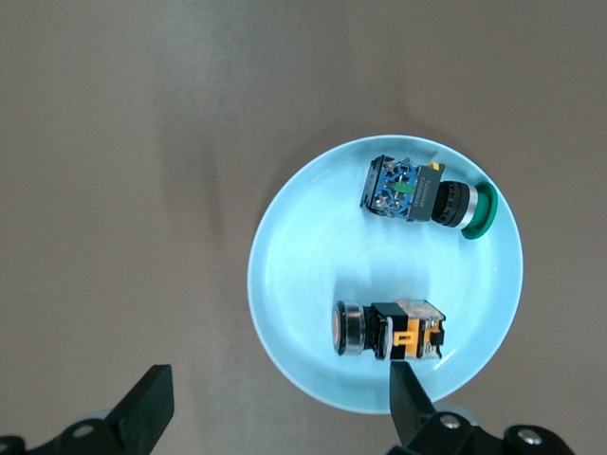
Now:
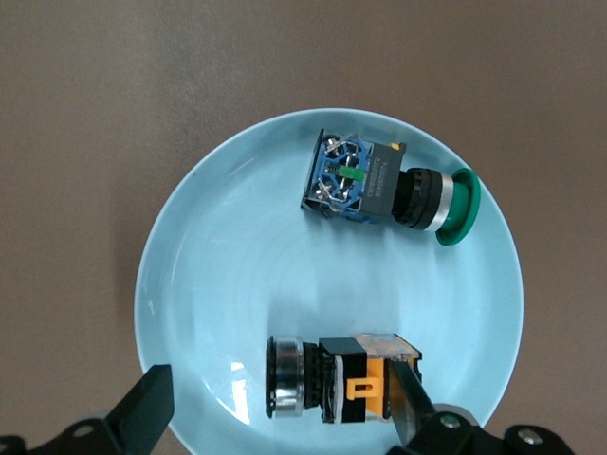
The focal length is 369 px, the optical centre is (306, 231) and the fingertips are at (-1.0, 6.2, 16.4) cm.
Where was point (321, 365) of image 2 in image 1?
[376, 323]
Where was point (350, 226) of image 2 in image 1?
[396, 221]
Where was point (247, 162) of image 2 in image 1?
[321, 174]
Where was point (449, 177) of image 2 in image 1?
[474, 189]
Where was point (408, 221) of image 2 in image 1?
[442, 221]
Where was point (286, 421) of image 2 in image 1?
[350, 357]
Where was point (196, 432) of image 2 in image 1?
[287, 363]
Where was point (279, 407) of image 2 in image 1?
[347, 349]
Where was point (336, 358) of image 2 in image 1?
[387, 319]
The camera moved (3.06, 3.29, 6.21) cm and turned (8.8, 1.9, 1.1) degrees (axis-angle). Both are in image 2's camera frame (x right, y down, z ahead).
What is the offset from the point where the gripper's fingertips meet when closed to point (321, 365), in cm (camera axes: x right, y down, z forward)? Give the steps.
Same point in image 1: (376, 323)
Lens distortion: small
With the camera's turn undone = (376, 323) rotated by (-8.8, -1.9, -1.1) degrees = (369, 384)
Disparity in x = 369 - 321 = 48 px
Pixels from centre = 369 - 306 = 63 px
Depth = (focal length * move right - pixels from centre * move ahead) / disparity = (369 * 3.06 - 63 * 6.21) / 48 = (1129.14 - 391.23) / 48 = 737.91 / 48 = 15.4 cm
Right of the camera = (x - centre x) * depth / focal length = (321 - 306) * 15.4 / 369 = 0.6 cm
Down from the camera = (y - centre y) * depth / focal length = (365 - 231) * 15.4 / 369 = 5.6 cm
From the fingertips = (right, down, depth) - fingertips = (0.6, 5.6, 15.4) - (-1.0, 6.2, 16.4) = (1.6, -0.6, -1.0) cm
Would closing now pinch that exact spot? yes
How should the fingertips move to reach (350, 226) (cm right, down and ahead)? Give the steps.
Same point in image 1: (396, 221)
Lens distortion: small
With the camera's turn undone = (396, 221) rotated by (-8.8, -1.9, -1.1) degrees = (384, 276)
Disparity in y = 276 - 226 = 50 px
Pixels from centre = 276 - 231 = 45 px
Depth = (focal length * move down - pixels from centre * move ahead) / disparity = (369 * 3.29 - 45 * 6.21) / 50 = (1214.01 - 279.45) / 50 = 934.56 / 50 = 18.7 cm
Right of the camera = (x - centre x) * depth / focal length = (350 - 306) * 18.7 / 369 = 2.2 cm
Down from the camera = (y - centre y) * depth / focal length = (226 - 231) * 18.7 / 369 = -0.3 cm
From the fingertips = (right, down, depth) - fingertips = (2.2, -0.3, 18.7) - (-1.0, 6.2, 16.4) = (3.2, -6.5, 2.3) cm
Would closing now pinch that exact spot? no
